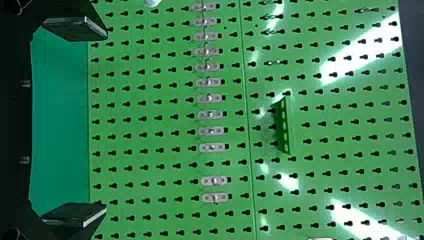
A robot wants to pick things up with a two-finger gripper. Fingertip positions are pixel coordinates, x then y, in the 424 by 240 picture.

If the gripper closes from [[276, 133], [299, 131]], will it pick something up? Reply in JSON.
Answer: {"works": true}

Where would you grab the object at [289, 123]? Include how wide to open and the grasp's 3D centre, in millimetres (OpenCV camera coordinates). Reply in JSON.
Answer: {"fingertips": [[277, 124], [297, 127]], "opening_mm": 58, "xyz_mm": [209, 11, 608]}

